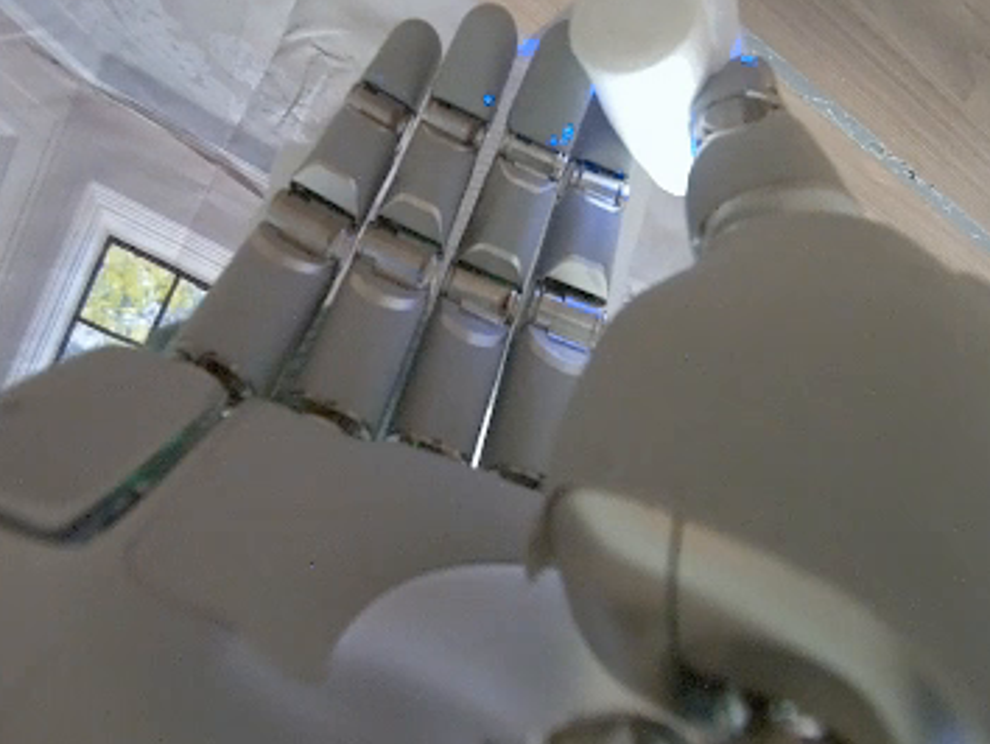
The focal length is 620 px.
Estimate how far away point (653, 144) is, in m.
0.120
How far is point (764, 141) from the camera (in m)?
0.091
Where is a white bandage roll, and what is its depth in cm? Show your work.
Pixel: (655, 29)
Opposite edges: (568, 32), (702, 81)
Size in pixels = sqrt((702 - 568)^2 + (81 - 32)^2) = 143 px
True size: about 2.4 cm
Depth = focal length * true size / size in pixels = 620 * 2.4 / 143 = 10.4 cm
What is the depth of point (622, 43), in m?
0.106
